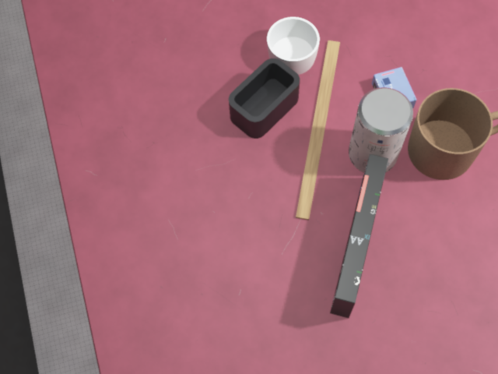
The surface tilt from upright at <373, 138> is 0°.
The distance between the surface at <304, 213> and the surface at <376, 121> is 6in.
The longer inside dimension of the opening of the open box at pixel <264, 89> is 3in.
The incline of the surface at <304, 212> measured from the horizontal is 0°.
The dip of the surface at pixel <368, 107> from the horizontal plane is 0°.
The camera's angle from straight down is 23°.
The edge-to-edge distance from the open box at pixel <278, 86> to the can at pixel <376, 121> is 4in.
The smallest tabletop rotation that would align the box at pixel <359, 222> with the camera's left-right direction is 74°.
